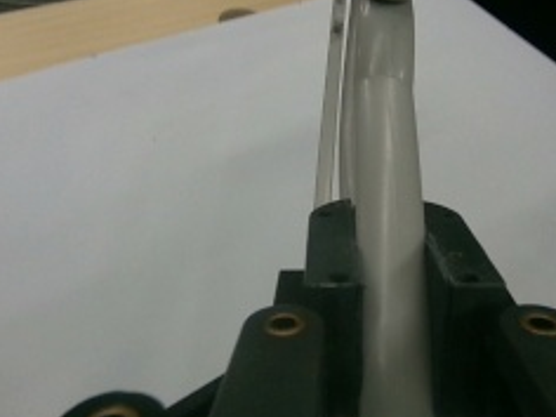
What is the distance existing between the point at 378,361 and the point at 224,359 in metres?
0.193

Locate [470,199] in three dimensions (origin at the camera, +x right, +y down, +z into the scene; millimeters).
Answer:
(151, -7, 388)

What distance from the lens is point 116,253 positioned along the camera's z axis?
27.9cm

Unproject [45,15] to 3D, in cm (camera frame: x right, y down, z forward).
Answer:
(-15.3, -12.9, 36.0)

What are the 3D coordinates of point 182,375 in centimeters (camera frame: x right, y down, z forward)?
(-4.5, 8.1, 25.3)

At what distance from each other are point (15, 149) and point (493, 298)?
285mm

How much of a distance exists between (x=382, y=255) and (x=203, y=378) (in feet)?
0.622

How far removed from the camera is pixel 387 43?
0.388 ft

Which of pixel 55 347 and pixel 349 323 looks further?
pixel 55 347

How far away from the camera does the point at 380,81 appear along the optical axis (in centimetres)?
11.3

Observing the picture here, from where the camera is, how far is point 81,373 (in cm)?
24.2

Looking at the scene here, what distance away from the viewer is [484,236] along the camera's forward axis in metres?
0.370

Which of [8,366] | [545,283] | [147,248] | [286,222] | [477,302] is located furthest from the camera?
[545,283]

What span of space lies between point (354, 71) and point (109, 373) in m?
0.190

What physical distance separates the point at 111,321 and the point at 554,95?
0.500m

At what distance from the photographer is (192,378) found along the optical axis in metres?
0.254

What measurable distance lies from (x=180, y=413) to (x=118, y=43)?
344 mm

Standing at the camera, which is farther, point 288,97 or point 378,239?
point 288,97

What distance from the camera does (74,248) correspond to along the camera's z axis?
10.78 inches

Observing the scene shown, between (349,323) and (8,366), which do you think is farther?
(8,366)

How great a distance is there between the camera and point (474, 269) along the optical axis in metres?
0.079

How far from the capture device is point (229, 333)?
27.2 cm

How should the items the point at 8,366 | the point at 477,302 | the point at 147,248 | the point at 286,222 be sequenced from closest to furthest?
the point at 477,302 → the point at 8,366 → the point at 147,248 → the point at 286,222
